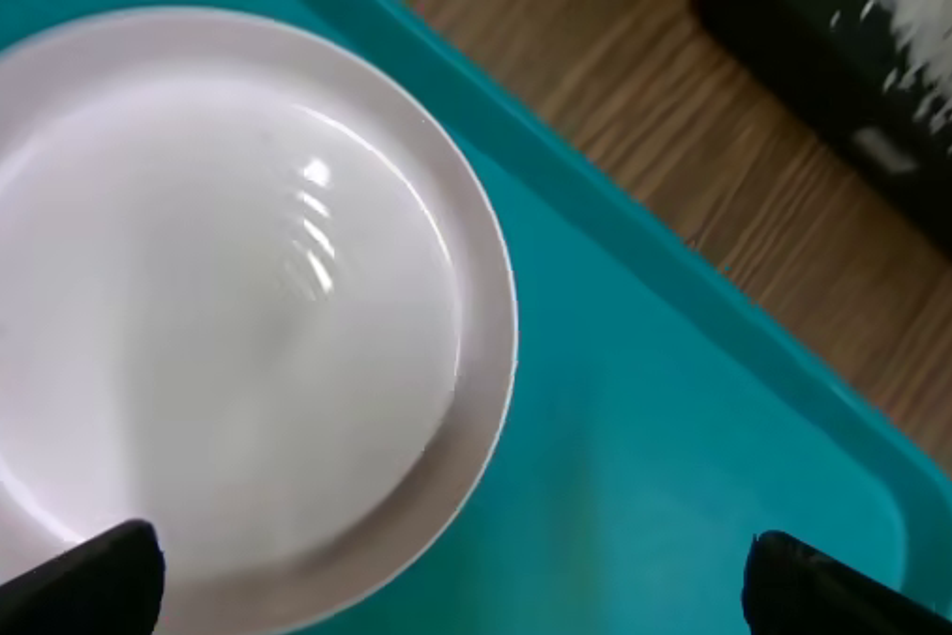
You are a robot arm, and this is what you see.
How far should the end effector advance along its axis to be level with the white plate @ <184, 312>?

Approx. 10.7 cm

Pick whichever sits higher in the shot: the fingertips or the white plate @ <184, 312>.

The white plate @ <184, 312>

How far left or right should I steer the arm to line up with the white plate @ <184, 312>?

Left: 8.6 cm

